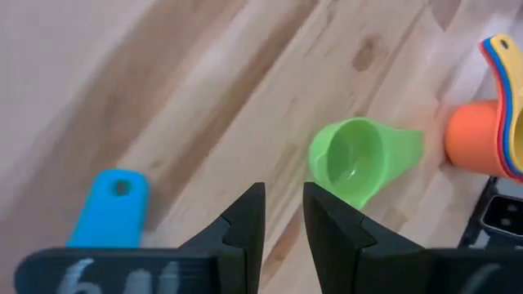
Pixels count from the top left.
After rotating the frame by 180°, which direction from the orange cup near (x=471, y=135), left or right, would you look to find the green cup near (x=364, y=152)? right
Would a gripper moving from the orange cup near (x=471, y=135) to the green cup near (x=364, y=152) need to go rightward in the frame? no
